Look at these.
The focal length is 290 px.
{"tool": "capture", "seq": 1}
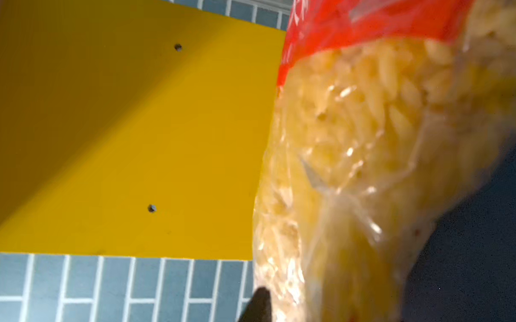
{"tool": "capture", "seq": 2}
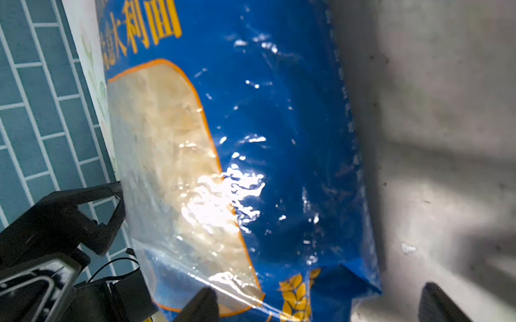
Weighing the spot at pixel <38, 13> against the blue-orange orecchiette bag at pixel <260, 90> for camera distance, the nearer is the blue-orange orecchiette bag at pixel <260, 90>.
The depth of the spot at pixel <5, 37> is 0.576 m.
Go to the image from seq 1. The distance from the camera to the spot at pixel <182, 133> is 0.261 m.
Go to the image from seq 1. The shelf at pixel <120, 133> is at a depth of 0.257 m.
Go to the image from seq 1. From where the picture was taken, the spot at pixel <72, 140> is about 0.255 m away.
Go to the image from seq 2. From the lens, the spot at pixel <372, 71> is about 0.095 m away.
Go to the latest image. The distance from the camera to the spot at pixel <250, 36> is 0.080 m.
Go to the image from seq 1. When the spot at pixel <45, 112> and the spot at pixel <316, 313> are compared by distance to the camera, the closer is the spot at pixel <316, 313>.
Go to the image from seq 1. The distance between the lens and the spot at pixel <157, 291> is 0.493 m.
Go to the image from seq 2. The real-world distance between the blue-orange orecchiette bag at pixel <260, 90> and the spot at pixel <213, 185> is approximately 0.034 m.
